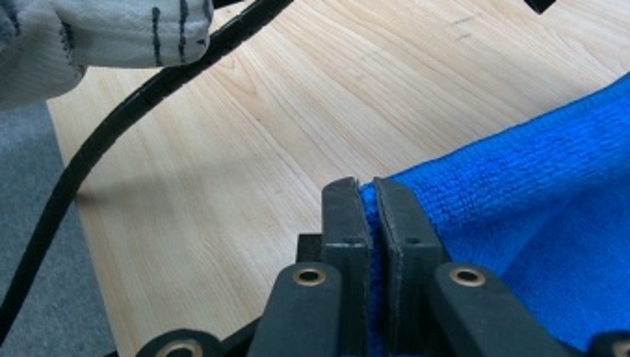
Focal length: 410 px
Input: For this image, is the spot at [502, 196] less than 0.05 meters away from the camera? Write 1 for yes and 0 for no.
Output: 0
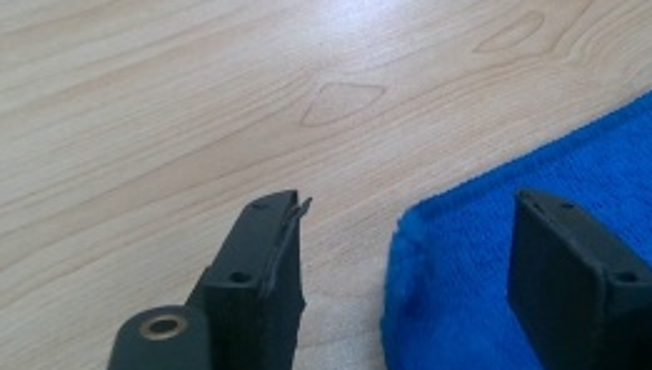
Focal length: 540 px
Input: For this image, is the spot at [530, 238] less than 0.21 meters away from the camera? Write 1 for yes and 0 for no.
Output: 1
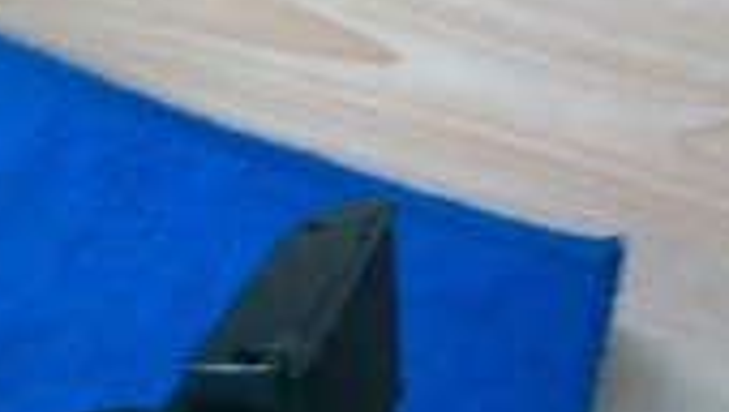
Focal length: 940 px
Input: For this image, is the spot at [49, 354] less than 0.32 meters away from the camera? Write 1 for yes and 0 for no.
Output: 1
